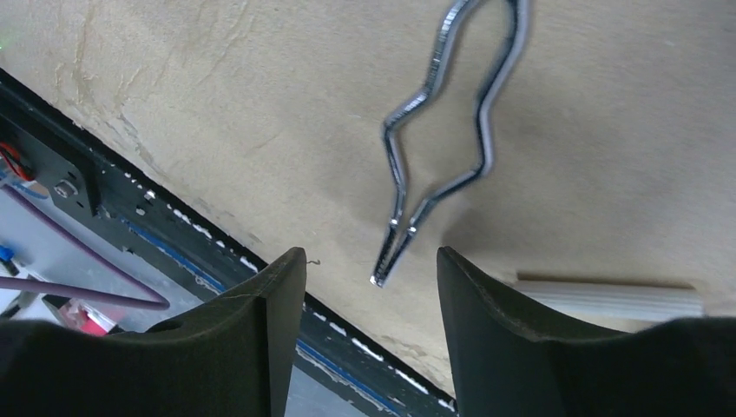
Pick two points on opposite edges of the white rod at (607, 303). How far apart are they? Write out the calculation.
Actual size: about 1.1 cm
Edges: (607, 316), (609, 284)
Size in pixels = sqrt((609 - 607)^2 + (316 - 284)^2) = 32 px
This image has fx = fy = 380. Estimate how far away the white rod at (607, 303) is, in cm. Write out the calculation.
Distance = focal length * actual size / size in pixels = 380 * 1.1 / 32 = 13.1 cm
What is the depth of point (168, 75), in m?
0.151
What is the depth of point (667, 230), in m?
0.105
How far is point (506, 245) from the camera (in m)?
0.136
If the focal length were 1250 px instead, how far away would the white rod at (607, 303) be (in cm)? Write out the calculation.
Distance = focal length * actual size / size in pixels = 1250 * 1.1 / 32 = 43.0 cm
